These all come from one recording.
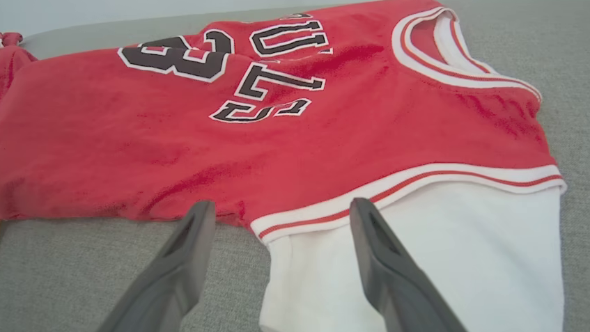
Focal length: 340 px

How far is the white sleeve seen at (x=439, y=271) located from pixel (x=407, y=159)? 7.1 cm
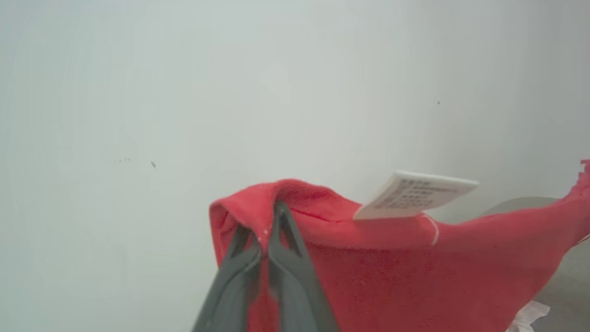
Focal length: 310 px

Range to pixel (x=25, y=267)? 34.2 cm
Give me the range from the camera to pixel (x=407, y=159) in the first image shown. 20.1 cm
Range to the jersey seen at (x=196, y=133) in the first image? 24.4 cm
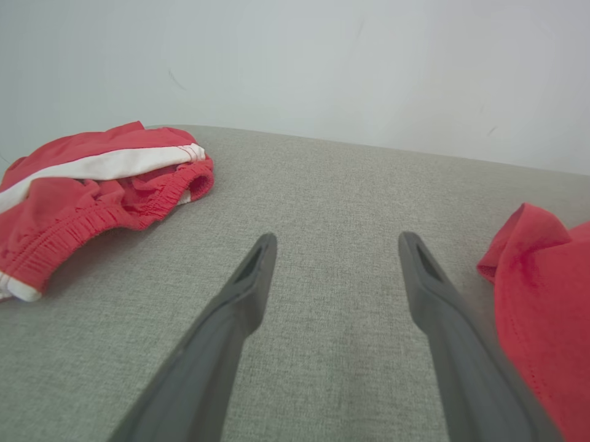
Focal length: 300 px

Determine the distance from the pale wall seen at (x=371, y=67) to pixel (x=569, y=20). 31.5 cm
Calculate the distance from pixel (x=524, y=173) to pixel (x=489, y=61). 23.5 cm
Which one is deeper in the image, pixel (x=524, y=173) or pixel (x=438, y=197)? pixel (x=524, y=173)
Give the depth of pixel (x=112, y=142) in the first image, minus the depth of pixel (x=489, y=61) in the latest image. -21.1 cm
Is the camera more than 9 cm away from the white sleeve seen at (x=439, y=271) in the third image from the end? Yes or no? yes
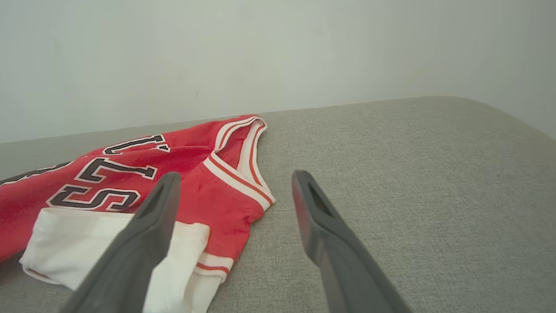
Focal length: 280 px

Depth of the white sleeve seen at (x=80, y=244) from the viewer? 19.6 cm
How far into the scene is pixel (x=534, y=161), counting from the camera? 30.3 cm
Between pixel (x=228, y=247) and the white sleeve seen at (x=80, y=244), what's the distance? 11.6 cm
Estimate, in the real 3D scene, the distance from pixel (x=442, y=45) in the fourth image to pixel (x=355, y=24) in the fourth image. 18.1 cm
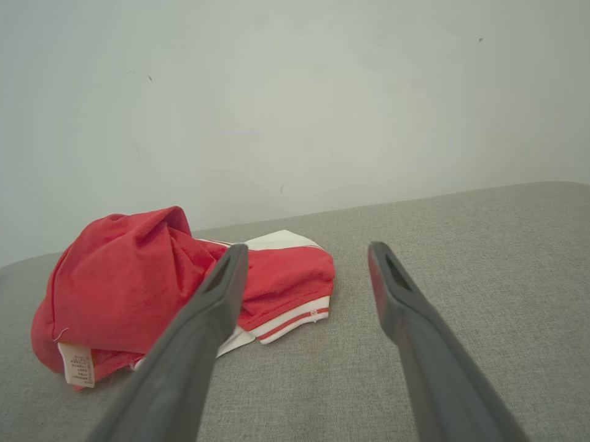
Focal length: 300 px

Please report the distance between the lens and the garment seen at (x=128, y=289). 21.7 cm
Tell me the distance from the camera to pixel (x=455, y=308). 22.6 cm
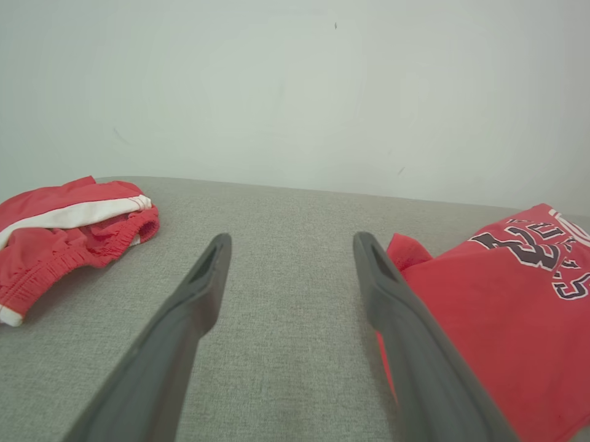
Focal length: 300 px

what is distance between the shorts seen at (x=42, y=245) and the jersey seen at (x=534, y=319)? 39.7 cm
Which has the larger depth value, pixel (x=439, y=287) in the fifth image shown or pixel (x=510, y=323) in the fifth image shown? pixel (x=439, y=287) in the fifth image shown
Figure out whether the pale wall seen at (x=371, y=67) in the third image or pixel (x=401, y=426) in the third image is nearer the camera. pixel (x=401, y=426) in the third image
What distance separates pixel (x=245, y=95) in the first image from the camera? 26.8 cm
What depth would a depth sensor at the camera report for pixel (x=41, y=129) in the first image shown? 24.6 cm
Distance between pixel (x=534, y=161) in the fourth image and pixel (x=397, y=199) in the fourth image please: 16.5 cm
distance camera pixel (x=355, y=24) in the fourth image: 56.9 cm
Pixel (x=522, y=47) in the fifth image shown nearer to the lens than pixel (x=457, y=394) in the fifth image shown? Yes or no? no
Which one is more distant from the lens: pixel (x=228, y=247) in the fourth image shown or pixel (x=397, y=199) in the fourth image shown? pixel (x=397, y=199) in the fourth image shown
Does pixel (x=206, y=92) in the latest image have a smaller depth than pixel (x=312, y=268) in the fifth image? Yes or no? no
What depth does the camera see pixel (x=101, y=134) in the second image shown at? 38.5 cm
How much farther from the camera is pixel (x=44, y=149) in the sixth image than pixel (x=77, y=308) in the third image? 41.1 cm
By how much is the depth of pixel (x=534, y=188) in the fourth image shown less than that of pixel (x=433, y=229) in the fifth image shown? 7.5 cm
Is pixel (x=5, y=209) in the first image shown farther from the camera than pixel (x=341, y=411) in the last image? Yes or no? yes
